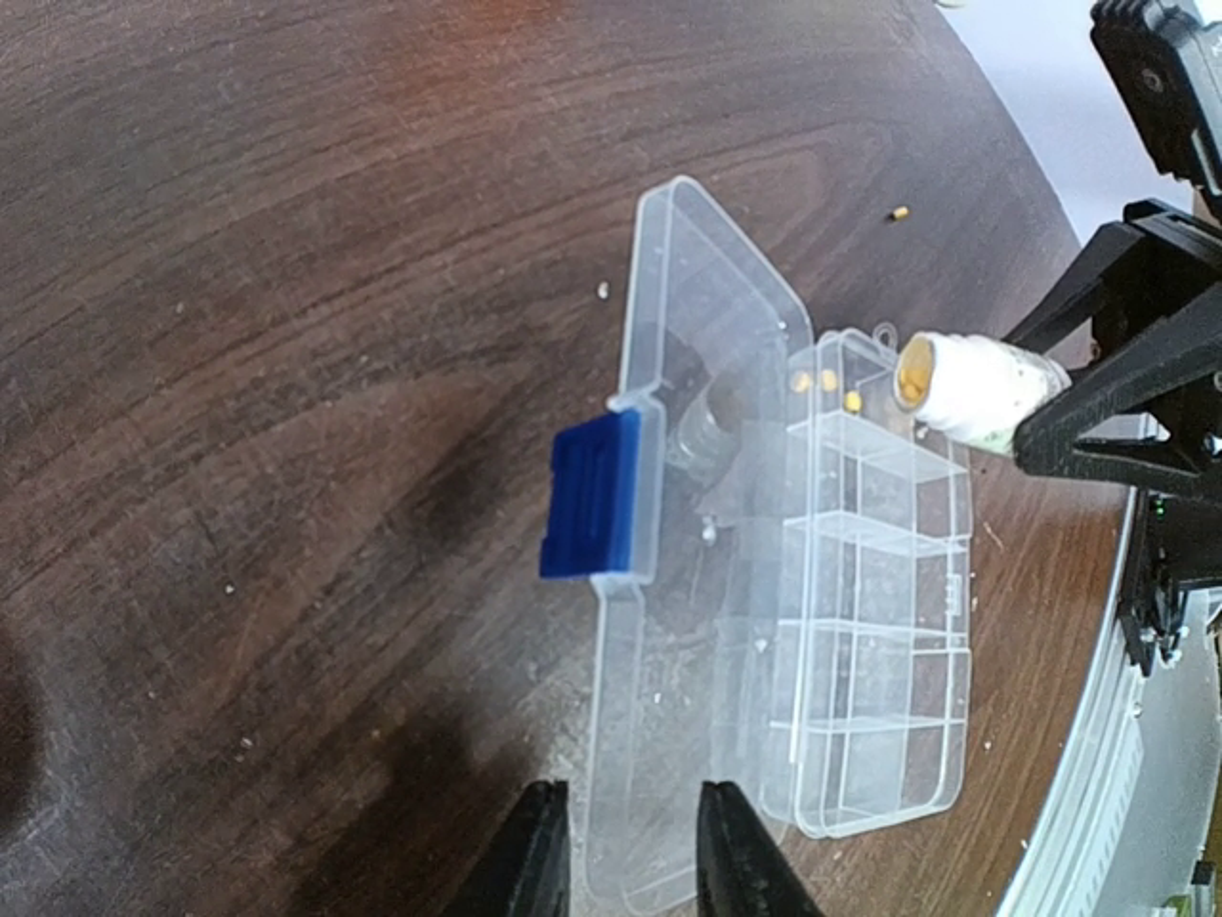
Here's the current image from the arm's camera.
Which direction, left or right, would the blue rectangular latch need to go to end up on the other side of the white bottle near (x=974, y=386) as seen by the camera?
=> right
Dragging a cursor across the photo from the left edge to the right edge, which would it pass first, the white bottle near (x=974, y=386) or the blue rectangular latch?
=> the blue rectangular latch
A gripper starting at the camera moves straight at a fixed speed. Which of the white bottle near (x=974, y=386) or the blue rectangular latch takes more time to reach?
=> the white bottle
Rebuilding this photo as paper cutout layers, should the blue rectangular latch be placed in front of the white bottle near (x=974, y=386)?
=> yes
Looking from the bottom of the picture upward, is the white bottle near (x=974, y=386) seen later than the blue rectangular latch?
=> yes
